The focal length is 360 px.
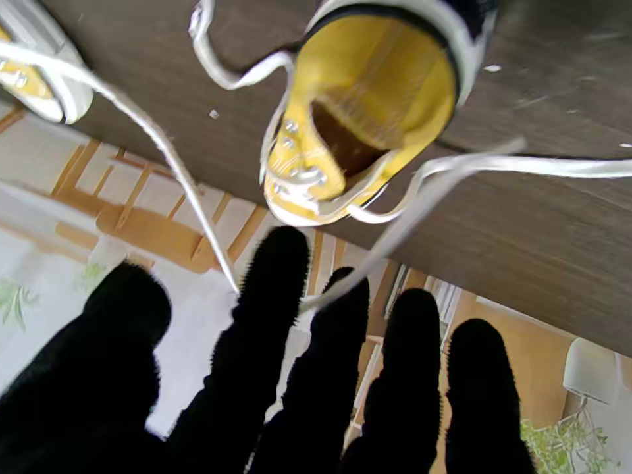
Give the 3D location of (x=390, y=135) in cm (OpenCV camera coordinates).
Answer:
(2.2, -3.0, 11.2)

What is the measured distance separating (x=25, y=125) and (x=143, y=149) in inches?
7.82

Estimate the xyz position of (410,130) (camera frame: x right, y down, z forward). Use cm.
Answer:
(2.8, -3.2, 11.4)

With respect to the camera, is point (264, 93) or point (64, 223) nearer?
point (264, 93)

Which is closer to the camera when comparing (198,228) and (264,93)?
(264,93)

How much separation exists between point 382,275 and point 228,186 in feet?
0.74

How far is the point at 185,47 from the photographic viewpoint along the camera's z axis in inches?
8.66

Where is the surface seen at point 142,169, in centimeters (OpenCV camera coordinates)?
(-22.3, -8.6, 44.7)

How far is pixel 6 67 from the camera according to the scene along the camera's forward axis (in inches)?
9.13

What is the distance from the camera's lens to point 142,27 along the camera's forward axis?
0.707ft

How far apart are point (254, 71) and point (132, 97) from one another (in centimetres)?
16.3

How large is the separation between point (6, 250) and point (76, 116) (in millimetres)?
244

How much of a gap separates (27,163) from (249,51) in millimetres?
419

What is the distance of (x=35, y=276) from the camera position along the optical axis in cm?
40.6

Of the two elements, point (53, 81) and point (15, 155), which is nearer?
point (53, 81)

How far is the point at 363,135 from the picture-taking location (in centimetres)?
11.3

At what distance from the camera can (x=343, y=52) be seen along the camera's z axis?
4.47 inches

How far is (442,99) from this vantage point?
11.6 cm

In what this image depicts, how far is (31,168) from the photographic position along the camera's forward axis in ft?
1.45

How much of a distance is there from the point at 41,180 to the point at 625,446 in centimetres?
71.3

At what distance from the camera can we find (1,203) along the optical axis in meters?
0.42
